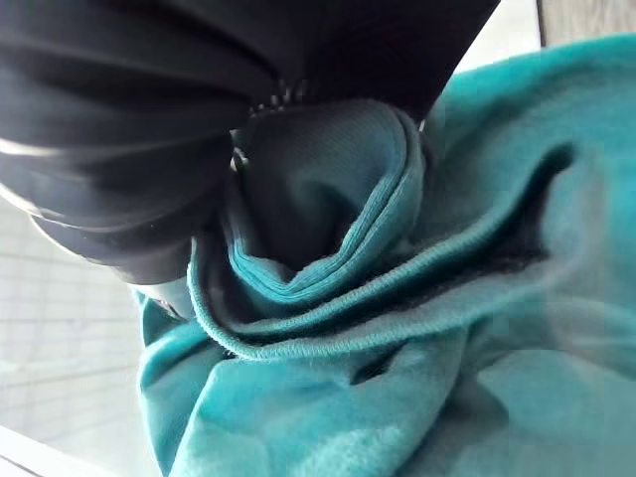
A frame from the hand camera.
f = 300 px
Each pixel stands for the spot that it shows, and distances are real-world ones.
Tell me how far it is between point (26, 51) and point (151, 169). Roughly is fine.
approximately 2 cm
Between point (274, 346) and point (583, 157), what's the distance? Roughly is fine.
approximately 9 cm
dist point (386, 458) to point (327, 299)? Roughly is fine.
approximately 3 cm
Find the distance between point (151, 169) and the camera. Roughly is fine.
approximately 6 cm
